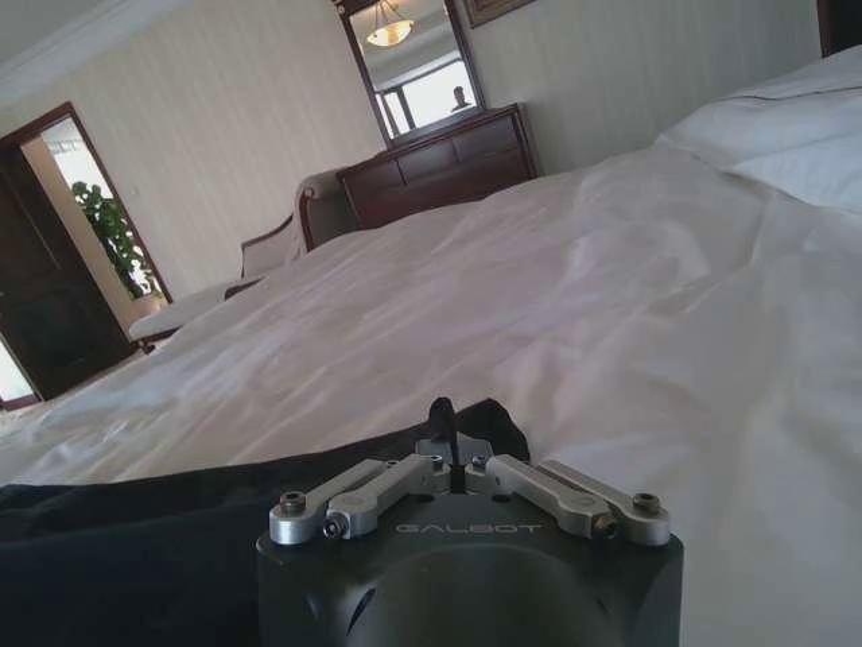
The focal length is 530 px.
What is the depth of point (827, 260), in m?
0.383
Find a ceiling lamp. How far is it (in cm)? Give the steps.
Location: (391, 30)
Opposite edges: (374, 21), (409, 30)
Span in pixels = √((409 - 374)² + (30 - 21)²) = 36 px
Actual span ≈ 23.2 cm
Depth = focal length · actual span / span in pixels = 530 · 23.2 / 36 = 341.6 cm
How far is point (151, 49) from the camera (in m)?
3.734
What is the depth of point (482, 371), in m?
0.474
